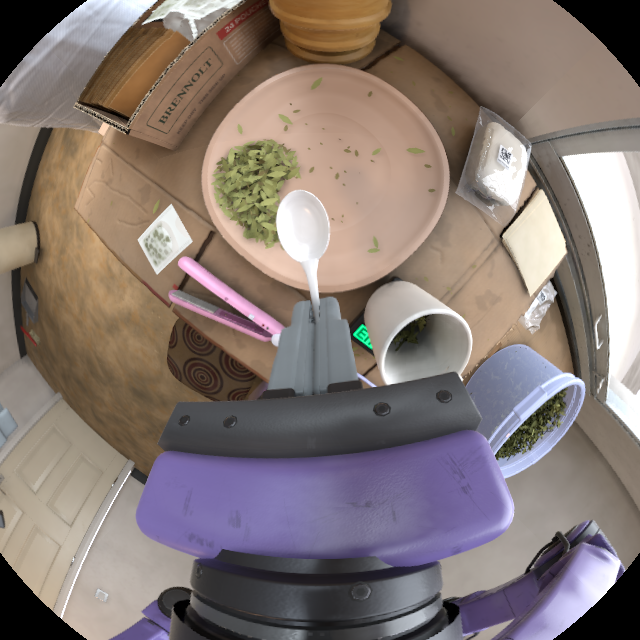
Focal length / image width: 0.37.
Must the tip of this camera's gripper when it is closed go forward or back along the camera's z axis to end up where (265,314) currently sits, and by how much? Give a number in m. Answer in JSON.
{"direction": "forward", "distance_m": 0.113}

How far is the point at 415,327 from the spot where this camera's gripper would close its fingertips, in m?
0.148

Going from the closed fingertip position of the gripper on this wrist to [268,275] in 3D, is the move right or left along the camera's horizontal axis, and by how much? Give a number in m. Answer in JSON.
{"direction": "left", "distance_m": 0.052}

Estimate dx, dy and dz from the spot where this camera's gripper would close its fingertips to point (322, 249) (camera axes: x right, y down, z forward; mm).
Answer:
(2, -42, -10)

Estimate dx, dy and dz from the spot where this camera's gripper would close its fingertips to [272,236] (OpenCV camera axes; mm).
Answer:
(-48, -84, 77)

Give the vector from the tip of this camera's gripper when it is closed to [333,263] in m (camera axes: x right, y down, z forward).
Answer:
(0.015, -0.058, 0.089)

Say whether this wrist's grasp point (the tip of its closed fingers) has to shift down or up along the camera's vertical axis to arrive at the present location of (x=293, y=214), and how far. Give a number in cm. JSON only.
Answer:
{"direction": "up", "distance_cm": 6.5}

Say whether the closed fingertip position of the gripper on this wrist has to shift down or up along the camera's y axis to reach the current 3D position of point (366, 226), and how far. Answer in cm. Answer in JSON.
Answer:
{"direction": "up", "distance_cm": 9.6}

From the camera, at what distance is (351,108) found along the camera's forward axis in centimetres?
18.0

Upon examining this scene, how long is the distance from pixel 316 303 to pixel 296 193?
70 millimetres

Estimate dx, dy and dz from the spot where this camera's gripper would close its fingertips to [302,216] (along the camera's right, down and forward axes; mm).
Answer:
(-10, -64, -13)

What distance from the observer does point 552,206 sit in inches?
9.71

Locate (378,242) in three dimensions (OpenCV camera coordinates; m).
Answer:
(0.061, -0.080, 0.234)

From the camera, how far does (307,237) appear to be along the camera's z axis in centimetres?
14.6

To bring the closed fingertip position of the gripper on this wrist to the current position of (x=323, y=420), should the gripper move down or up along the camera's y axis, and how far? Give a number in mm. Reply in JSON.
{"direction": "down", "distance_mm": 27}

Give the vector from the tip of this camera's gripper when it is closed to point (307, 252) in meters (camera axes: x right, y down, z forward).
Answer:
(-0.007, -0.042, -0.006)

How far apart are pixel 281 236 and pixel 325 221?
0.094ft

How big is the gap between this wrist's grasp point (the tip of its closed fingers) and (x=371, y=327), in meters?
0.072

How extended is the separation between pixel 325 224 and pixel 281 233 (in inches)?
1.10

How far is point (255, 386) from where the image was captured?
0.843m
